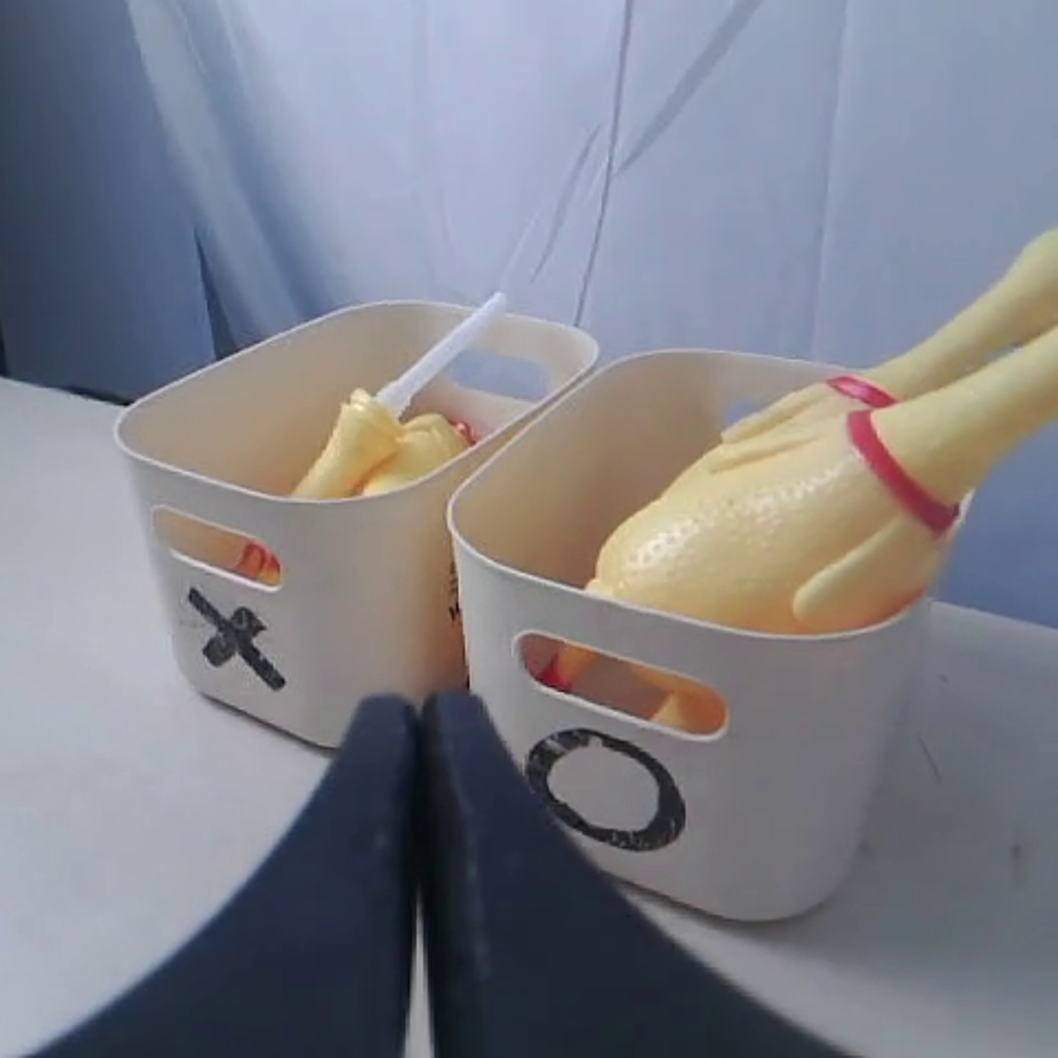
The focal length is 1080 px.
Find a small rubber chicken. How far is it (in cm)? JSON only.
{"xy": [812, 527], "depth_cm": 36.0}
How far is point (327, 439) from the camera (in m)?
0.653
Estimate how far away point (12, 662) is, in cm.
60.6
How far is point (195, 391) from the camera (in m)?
0.573
